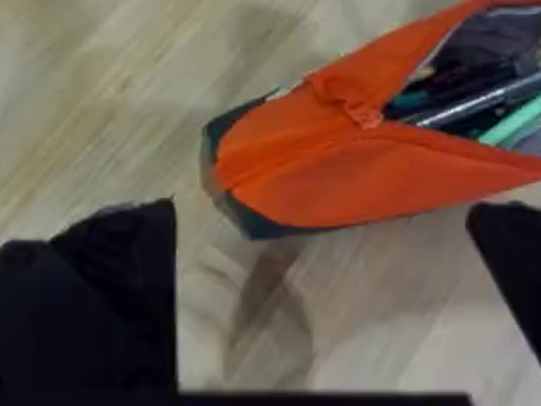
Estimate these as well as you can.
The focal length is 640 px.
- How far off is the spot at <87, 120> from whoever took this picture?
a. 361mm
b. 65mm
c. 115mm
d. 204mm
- a
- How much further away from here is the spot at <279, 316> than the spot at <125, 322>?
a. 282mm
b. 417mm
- a
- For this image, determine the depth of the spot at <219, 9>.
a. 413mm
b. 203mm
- a
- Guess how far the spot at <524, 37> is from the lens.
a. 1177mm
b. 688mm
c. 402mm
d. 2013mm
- c
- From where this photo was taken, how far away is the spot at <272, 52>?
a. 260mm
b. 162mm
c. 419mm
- c
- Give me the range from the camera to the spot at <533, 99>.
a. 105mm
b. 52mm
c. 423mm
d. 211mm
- c
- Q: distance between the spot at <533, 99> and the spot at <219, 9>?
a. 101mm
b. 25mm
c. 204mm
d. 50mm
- c
